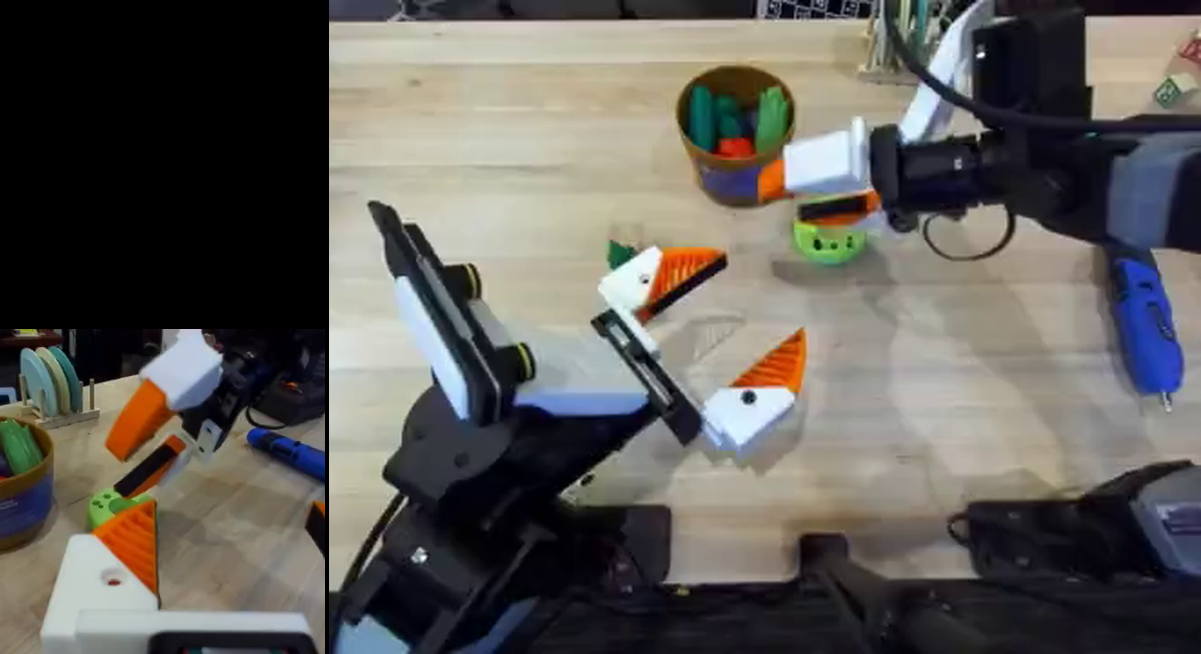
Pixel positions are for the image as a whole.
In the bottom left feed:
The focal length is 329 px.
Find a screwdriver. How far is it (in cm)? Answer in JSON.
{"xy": [304, 457], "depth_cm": 56.1}
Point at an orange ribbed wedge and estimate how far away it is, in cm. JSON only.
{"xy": [134, 541], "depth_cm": 13.2}
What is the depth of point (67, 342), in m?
2.65
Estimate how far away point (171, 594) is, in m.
0.34
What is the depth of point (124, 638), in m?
0.09
